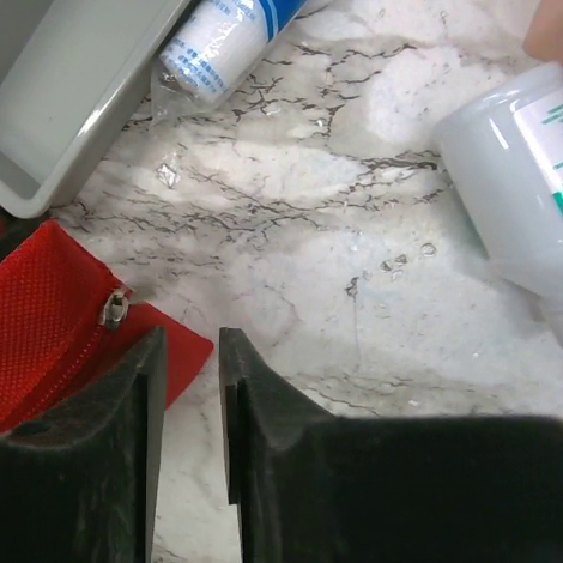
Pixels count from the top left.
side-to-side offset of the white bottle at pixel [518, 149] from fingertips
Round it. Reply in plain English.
That's 11 centimeters to the right.
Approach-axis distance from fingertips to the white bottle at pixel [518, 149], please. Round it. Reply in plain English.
5 centimeters along the approach axis.
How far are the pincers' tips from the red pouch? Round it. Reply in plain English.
Roughly 5 centimeters.
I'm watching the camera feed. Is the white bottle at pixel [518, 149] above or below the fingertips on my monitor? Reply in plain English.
The white bottle at pixel [518, 149] appears above the fingertips in the photo.
